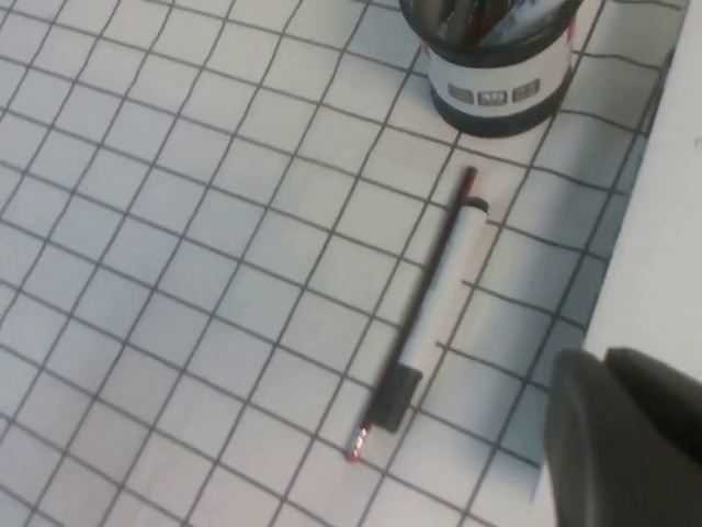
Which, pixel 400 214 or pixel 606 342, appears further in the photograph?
pixel 400 214

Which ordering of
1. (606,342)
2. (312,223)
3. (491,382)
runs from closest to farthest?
(606,342) → (491,382) → (312,223)

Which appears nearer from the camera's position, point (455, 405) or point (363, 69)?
point (455, 405)

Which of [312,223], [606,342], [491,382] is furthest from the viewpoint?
[312,223]

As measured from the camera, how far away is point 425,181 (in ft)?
1.346

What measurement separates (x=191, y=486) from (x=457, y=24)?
299 mm

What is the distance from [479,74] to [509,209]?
0.085 metres

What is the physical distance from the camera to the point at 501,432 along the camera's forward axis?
35.9cm

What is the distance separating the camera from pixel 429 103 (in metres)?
0.422

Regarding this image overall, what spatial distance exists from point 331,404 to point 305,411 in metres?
0.016

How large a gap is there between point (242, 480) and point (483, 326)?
0.166m

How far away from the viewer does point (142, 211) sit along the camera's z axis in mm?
460

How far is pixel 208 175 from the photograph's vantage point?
1.486 feet

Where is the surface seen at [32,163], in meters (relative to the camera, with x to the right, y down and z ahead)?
(-0.230, -0.080, 0.497)

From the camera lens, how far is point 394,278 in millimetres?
399

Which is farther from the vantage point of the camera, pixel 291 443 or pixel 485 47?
pixel 291 443

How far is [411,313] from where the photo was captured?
0.388 metres

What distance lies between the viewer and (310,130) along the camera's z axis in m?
0.442

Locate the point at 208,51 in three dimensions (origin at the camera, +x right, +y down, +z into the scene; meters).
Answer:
(-0.095, -0.158, 0.478)

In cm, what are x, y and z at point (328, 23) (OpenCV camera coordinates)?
(-0.9, -17.0, 45.7)

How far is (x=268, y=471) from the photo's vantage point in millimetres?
387

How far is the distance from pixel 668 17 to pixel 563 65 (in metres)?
0.089

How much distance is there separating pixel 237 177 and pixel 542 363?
0.750 ft
